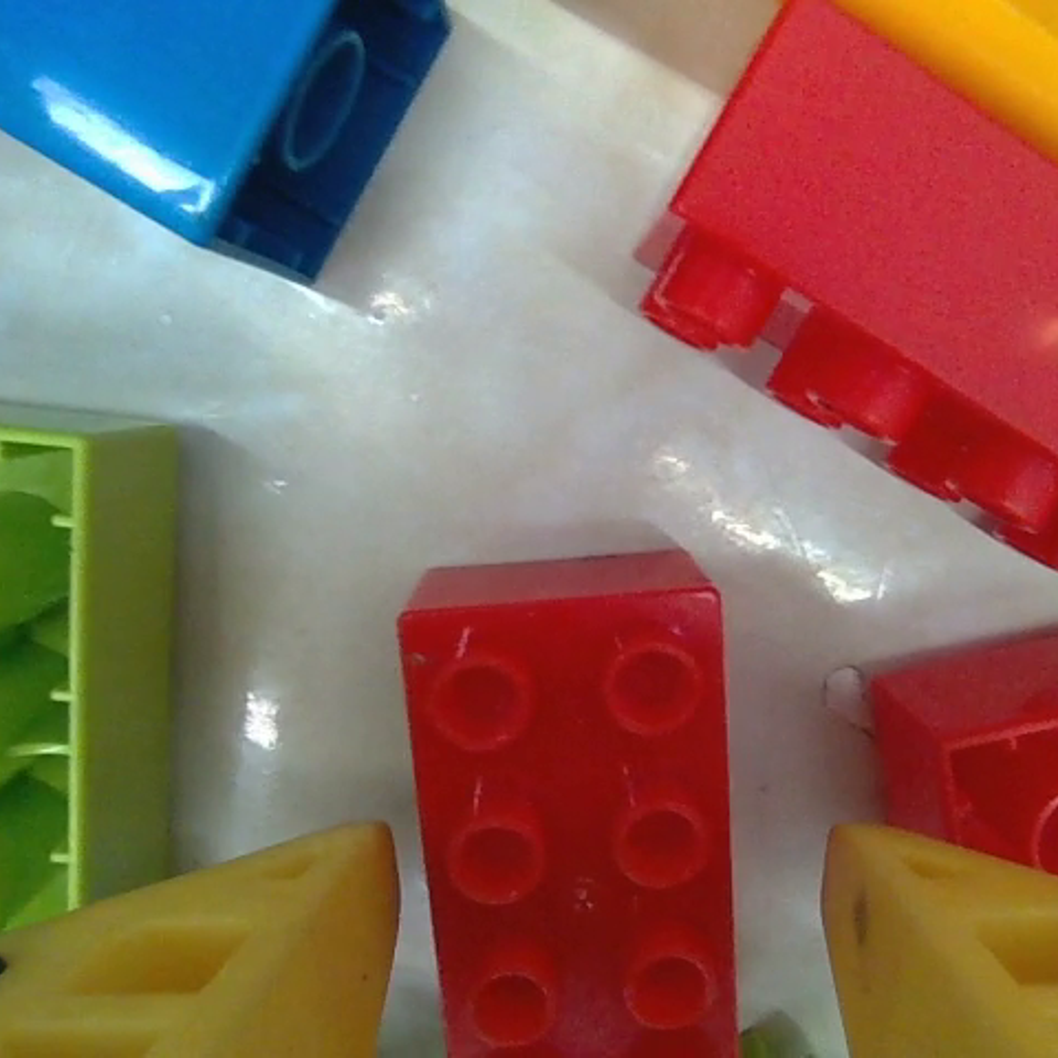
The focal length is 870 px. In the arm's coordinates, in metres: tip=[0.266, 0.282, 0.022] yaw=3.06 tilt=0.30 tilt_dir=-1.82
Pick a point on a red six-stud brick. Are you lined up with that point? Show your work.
Red six-stud brick: at (574, 818)
Spot straight below the gripper: (612, 865)
Error right in the picture ≈ -0.004 m
Error up in the picture ≈ 0.008 m
Picture right, in the arm's axes = (cos(yaw), sin(yaw)) = (cos(3.06), sin(3.06)) = (-0.997, 0.082)
Picture up, in the arm's axes = (-sin(yaw), cos(yaw)) = (-0.082, -0.997)
Move = error right × picture right + error up × picture up = -0.004 × (-0.997, 0.082) + 0.008 × (-0.082, -0.997) = (0.003, -0.008) m
New position = tip + move = (0.266, 0.282) + (0.003, -0.008) = (0.269, 0.274) m
Length of the move = √(0.003² + (-0.008)²) = 0.009 m
Lined up (within 0.02 m)? 0.009 < 0.02, so yes
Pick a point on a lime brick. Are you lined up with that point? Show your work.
Lime brick: at (12, 686)
Spot straight below the gripper: (612, 865)
Error right in the picture ≈ -0.059 m
Error up in the picture ≈ 0.022 m
Picture right, in the arm's axes = (cos(yaw), sin(yaw)) = (cos(3.06), sin(3.06)) = (-0.997, 0.082)
Picture up, in the arm's axes = (-sin(yaw), cos(yaw)) = (-0.082, -0.997)
Move = error right × picture right + error up × picture up = -0.059 × (-0.997, 0.082) + 0.022 × (-0.082, -0.997) = (0.057, -0.027) m
New position = tip + move = (0.266, 0.282) + (0.057, -0.027) = (0.323, 0.255) m
Length of the move = √(0.057² + (-0.027)²) = 0.063 m
Lined up (within 0.02 m)? 0.063 ≥ 0.02, so no
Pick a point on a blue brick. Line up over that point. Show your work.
Blue brick: at (190, 113)
Spot straight below the gripper: (612, 865)
Error right in the picture ≈ -0.031 m
Error up in the picture ≈ 0.070 m
Picture right, in the arm's axes = (cos(yaw), sin(yaw)) = (cos(3.06), sin(3.06)) = (-0.997, 0.082)
Picture up, in the arm's axes = (-sin(yaw), cos(yaw)) = (-0.082, -0.997)
Move = error right × picture right + error up × picture up = -0.031 × (-0.997, 0.082) + 0.070 × (-0.082, -0.997) = (0.025, -0.072) m
New position = tip + move = (0.266, 0.282) + (0.025, -0.072) = (0.291, 0.210) m
Length of the move = √(0.025² + (-0.072)²) = 0.076 m
Lined up to begin with (within 0.02 m)? 0.076 ≥ 0.02, so no
